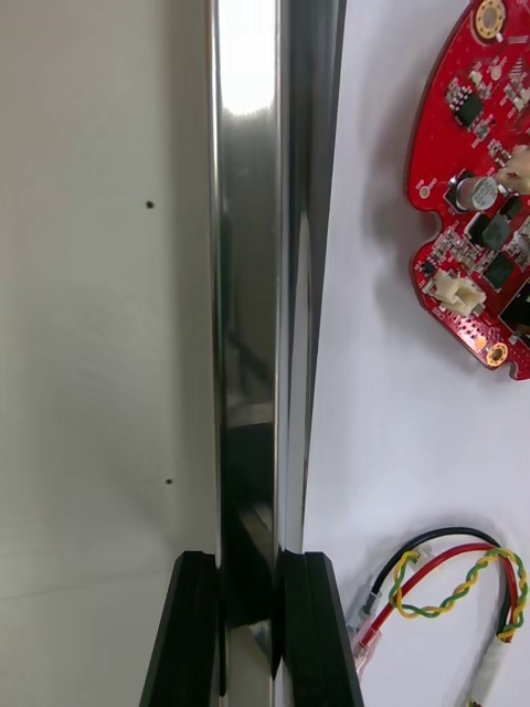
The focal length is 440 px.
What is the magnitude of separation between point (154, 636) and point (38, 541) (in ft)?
0.136

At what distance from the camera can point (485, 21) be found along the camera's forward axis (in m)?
0.092

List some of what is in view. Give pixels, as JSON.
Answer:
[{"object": "red-and-yellow cable", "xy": [448, 554]}]

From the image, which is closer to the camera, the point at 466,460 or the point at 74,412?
the point at 74,412

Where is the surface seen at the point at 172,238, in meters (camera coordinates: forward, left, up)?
(0.094, 0.018, 0.025)

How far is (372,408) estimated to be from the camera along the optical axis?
0.111 meters

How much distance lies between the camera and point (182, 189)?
9.2 centimetres

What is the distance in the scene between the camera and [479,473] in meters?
0.121

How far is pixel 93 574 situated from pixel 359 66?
134mm

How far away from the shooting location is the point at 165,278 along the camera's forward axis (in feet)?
0.313

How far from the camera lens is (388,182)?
98 mm

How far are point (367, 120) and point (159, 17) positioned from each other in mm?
47

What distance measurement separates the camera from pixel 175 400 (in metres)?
0.102

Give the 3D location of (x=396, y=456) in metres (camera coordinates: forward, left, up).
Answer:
(0.116, -0.038, -0.028)

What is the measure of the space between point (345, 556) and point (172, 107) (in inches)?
4.68

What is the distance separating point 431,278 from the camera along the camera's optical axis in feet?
0.342

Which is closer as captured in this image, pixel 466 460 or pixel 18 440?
pixel 18 440
